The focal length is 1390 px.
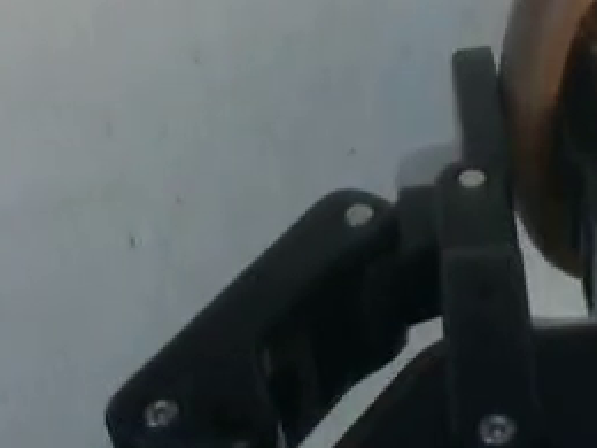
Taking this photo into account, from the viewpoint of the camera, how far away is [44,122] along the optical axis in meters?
0.456

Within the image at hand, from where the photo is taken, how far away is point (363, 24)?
42.9 centimetres

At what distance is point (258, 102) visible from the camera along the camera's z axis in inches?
17.52

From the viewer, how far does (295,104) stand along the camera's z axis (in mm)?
444

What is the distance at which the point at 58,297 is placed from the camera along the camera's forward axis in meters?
0.487

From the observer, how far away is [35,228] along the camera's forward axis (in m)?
0.475

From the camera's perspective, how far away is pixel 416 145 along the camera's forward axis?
0.446 m

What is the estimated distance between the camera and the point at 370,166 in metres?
0.452

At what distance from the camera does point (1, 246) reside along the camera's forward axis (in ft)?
1.574
